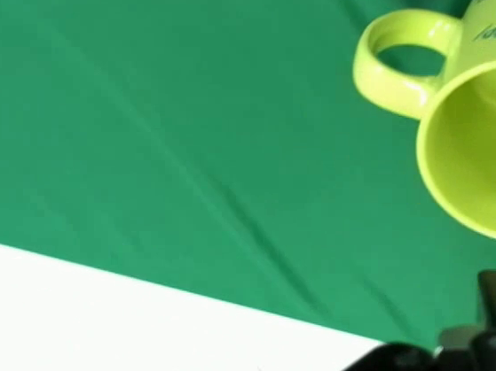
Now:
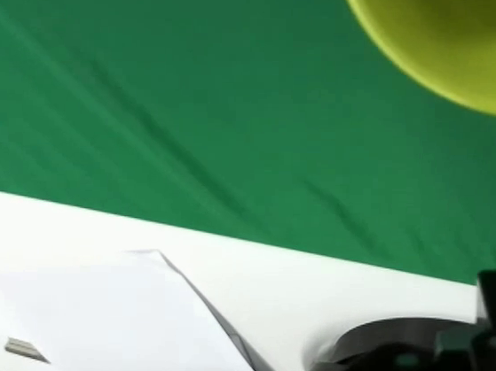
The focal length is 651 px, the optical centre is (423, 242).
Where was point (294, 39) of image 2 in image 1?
[371, 183]
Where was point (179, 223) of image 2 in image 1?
[263, 307]
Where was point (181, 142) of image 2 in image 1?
[279, 247]
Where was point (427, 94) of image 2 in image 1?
[458, 223]
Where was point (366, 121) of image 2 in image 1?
[414, 239]
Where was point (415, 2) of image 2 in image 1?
[459, 179]
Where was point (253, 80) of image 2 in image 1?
[339, 207]
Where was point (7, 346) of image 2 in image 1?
out of view
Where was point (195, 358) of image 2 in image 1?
out of view
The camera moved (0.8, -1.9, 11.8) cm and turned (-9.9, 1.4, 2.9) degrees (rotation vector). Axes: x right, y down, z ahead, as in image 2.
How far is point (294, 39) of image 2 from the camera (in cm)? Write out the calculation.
Match in image 1: (371, 183)
Lens distortion: small
Without the rotation = (371, 183) rotated by (9.9, -1.4, -2.9) degrees = (347, 70)
Shift in x = 347 - 294 = 53 px
Pixels from centre = 347 - 423 = -76 px
Depth = (focal length × move right - pixels from centre × move ahead) / shift = (651 × 0.8 - (-76) × 11.8) / 53 = (520.8 - (-896.8)) / 53 = 1417.6 / 53 = 26.7 cm
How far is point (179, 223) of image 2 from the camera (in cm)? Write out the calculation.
Match in image 1: (263, 307)
Lens distortion: small
Without the rotation = (263, 307) rotated by (9.9, -1.4, -2.9) degrees = (247, 203)
Shift in x = 247 - 179 = 68 px
Pixels from centre = 247 - 423 = -176 px
Depth = (focal length × move right - pixels from centre × move ahead) / shift = (651 × 0.8 - (-176) × 11.8) / 68 = (520.8 - (-2076.8)) / 68 = 2597.6 / 68 = 38.2 cm
